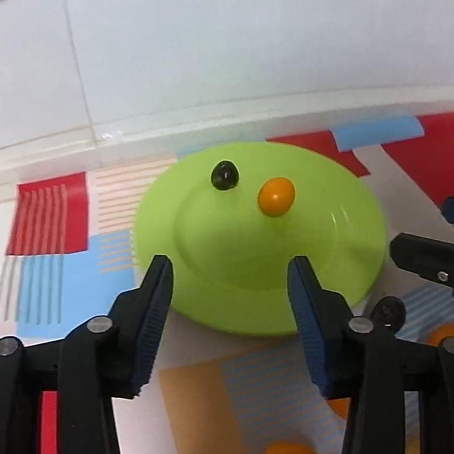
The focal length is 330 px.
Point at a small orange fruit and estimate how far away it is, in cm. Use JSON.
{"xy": [277, 197], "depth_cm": 27.5}
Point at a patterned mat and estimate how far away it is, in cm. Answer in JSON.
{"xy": [49, 214], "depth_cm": 29.2}
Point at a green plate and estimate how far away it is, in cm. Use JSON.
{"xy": [356, 241], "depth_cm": 25.9}
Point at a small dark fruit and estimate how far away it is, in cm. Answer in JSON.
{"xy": [225, 176], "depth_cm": 30.8}
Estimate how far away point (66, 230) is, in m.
0.28
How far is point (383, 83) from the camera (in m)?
0.39
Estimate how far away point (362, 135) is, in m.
0.39
